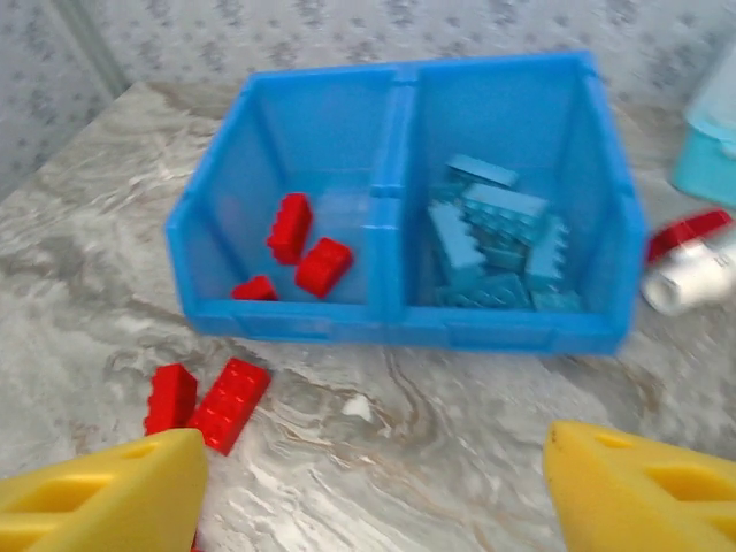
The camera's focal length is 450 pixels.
measured depth of the spot at pixel (x=257, y=533) - 28.4 centimeters
the spot at pixel (x=354, y=182) camera distance - 47.4 centimeters
the spot at pixel (x=661, y=484) z distance from camera - 7.0 centimeters
